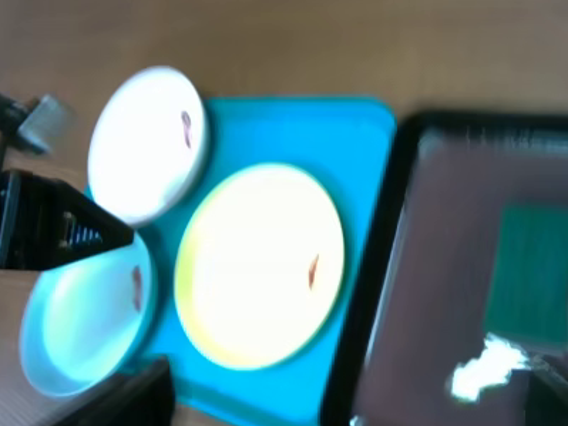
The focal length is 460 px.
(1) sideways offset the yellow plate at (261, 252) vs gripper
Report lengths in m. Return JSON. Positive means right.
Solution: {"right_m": -0.084}
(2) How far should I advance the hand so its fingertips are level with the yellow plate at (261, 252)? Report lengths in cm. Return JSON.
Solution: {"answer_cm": 31.1}
